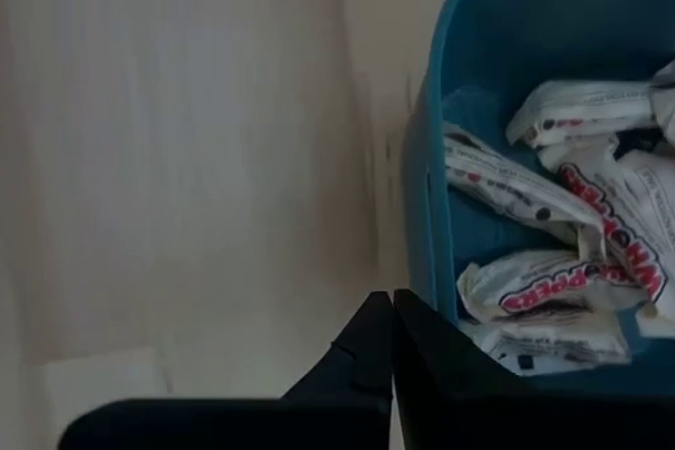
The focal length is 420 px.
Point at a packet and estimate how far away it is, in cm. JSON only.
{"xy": [573, 109], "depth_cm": 14.7}
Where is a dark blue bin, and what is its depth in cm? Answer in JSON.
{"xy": [512, 44], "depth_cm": 14.0}
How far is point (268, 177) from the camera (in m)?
0.163
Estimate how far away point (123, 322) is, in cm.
16.1
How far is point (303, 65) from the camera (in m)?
0.162
